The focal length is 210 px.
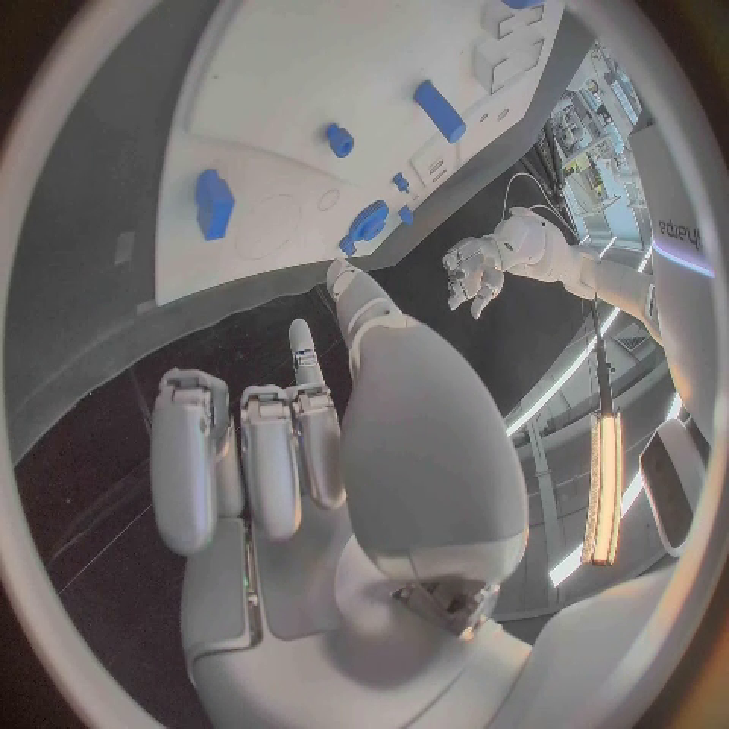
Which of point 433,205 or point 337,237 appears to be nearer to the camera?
point 337,237

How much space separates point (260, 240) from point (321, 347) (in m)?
0.72

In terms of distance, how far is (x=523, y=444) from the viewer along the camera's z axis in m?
2.06

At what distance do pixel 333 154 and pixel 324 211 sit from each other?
0.256 ft

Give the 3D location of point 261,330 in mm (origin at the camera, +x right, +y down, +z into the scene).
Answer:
(-357, -100, 707)

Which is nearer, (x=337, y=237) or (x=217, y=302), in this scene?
(x=217, y=302)

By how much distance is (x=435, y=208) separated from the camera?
437mm

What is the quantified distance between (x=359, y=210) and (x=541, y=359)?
1.44 meters

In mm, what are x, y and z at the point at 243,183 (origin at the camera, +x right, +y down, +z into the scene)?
(-70, -89, 95)

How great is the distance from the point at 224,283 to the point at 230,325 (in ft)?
1.87

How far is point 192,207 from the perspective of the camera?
0.08 m

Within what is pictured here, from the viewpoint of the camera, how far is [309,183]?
0.444ft

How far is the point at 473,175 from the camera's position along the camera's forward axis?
349mm

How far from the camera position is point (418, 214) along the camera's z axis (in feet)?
1.32

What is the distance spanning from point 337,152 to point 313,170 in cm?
4.7

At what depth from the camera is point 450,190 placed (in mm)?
370

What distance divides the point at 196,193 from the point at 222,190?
0.02m

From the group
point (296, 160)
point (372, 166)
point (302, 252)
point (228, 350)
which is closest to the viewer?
point (296, 160)

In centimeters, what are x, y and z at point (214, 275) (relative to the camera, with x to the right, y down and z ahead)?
(-12.2, -6.0, 14.2)

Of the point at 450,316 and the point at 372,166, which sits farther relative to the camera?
the point at 450,316

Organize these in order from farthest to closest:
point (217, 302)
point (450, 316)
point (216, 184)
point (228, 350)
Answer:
1. point (450, 316)
2. point (228, 350)
3. point (217, 302)
4. point (216, 184)

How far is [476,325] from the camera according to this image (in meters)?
0.96

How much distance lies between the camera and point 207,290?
15.5cm
